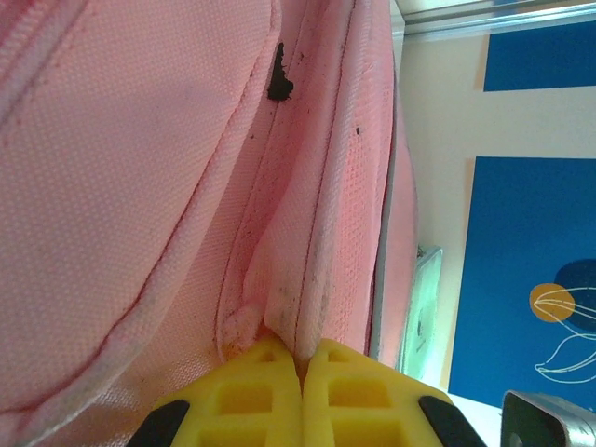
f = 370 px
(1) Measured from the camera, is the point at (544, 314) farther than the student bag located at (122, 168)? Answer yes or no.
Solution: yes
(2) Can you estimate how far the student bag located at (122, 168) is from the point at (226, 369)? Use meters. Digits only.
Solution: 0.04
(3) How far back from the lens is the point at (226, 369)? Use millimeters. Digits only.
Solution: 75
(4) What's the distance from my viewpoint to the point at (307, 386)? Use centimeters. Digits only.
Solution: 7
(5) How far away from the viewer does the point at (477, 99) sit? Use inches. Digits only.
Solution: 24
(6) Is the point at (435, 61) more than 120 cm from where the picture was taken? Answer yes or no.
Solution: no
